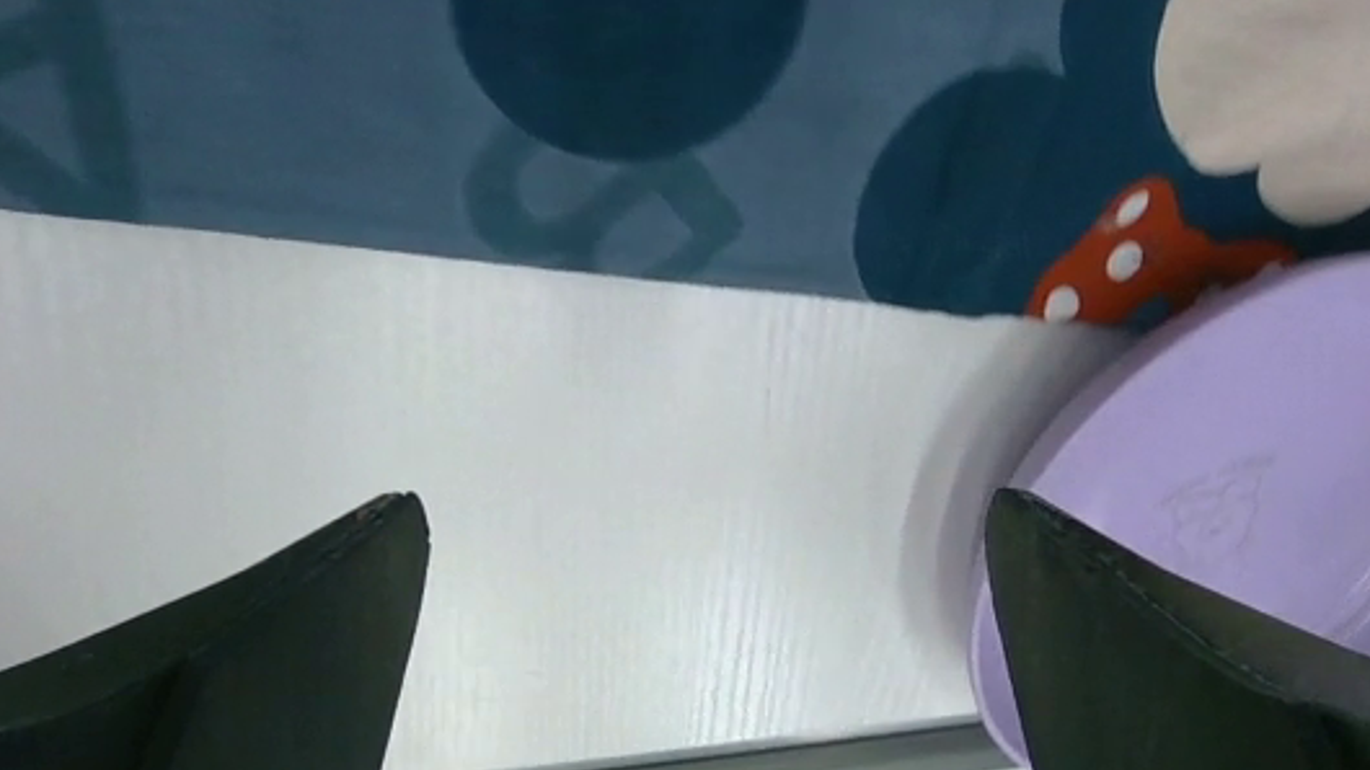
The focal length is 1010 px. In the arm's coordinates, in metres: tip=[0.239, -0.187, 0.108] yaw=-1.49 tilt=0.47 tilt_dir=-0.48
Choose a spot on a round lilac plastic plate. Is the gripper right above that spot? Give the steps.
Round lilac plastic plate: pixel (1293, 448)
Spot straight below the gripper: (595, 280)
Offset right in the picture ≈ 0.219 m
Offset up in the picture ≈ -0.080 m
Picture right, in the arm's axes = (cos(yaw), sin(yaw)) = (cos(-1.49), sin(-1.49)) = (0.081, -0.997)
Picture up, in the arm's axes = (-sin(yaw), cos(yaw)) = (0.997, 0.081)
Move = offset right × picture right + offset up × picture up = 0.219 × (0.081, -0.997) + (-0.080) × (0.997, 0.081) = (-0.062, -0.225) m
New position = tip + move = (0.239, -0.187) + (-0.062, -0.225) = (0.177, -0.412) m
Length of the move = √((-0.062)² + (-0.225)²) = 0.233 m
Lined up (within 0.02 m)? 0.233 ≥ 0.02, so no
